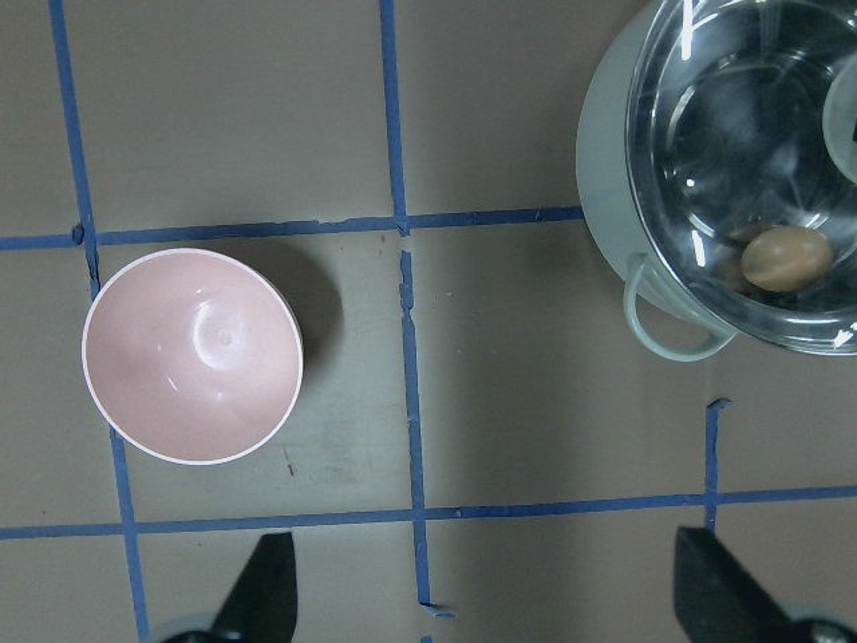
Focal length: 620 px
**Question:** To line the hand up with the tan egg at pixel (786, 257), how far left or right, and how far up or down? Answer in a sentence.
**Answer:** Move 192 mm right and 73 mm up.

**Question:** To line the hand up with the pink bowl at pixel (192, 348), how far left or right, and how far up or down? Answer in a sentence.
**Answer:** Move 198 mm left and 3 mm up.

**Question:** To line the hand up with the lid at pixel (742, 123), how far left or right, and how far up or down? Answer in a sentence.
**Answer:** Move 194 mm right and 162 mm up.

